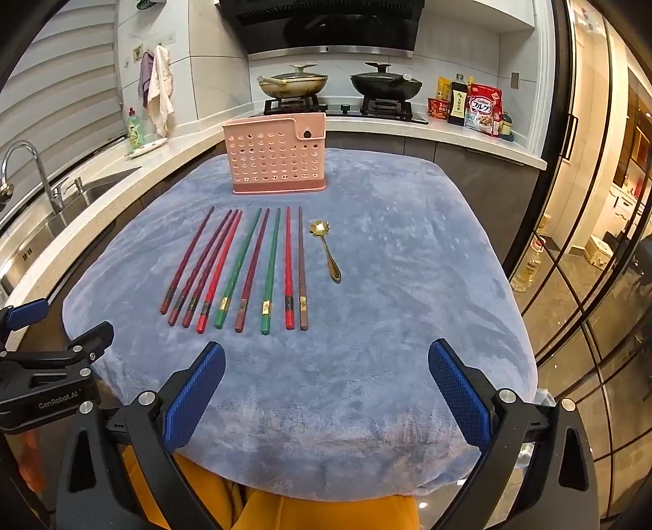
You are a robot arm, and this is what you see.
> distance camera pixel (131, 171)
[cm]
53.7
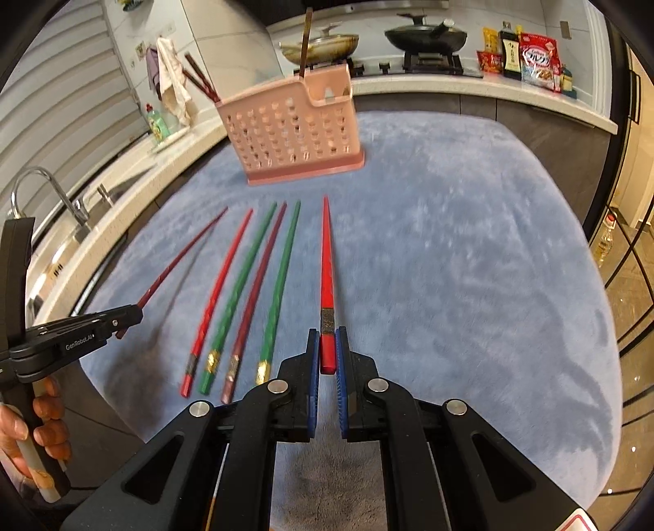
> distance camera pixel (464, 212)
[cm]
23.5
